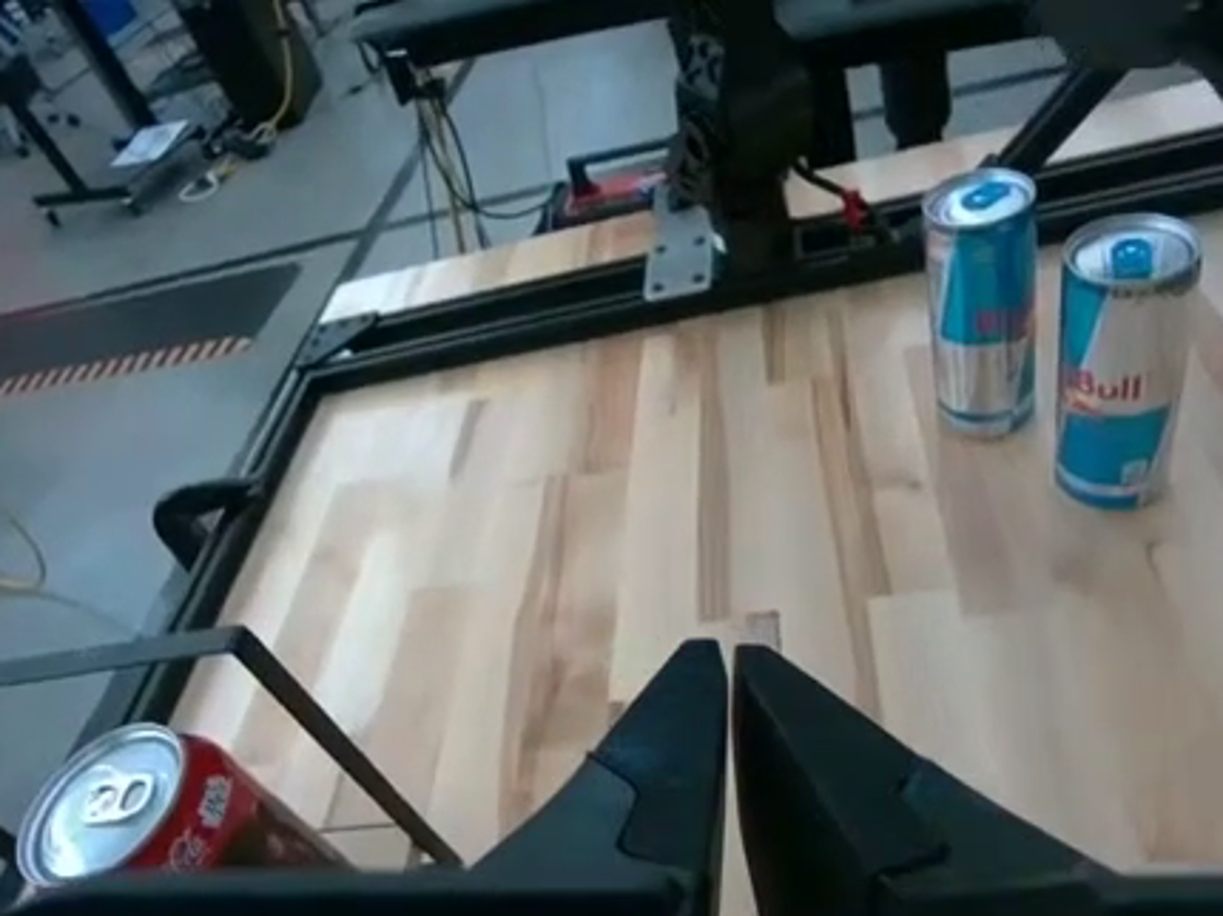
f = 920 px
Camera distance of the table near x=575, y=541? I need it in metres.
Approximately 0.548 metres.

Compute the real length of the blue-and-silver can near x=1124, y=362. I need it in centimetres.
Probably 13.9 centimetres.

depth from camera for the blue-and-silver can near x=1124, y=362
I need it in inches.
15.5 inches or so.

